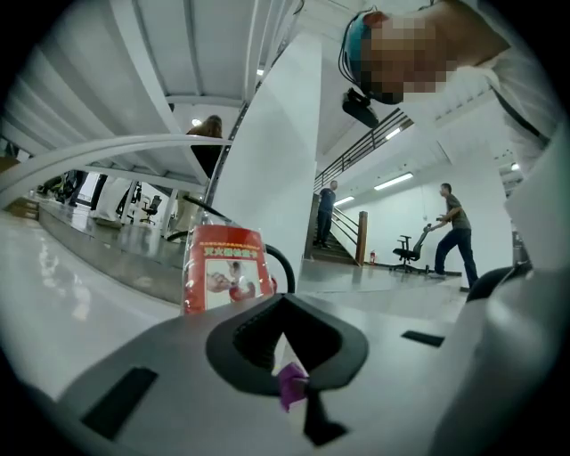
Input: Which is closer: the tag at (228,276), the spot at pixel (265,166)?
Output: Looks like the tag at (228,276).
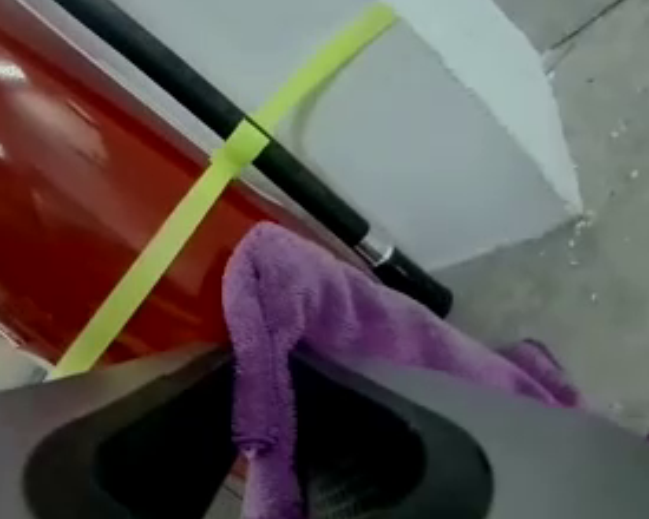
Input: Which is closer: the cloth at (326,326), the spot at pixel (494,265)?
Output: Looks like the cloth at (326,326).
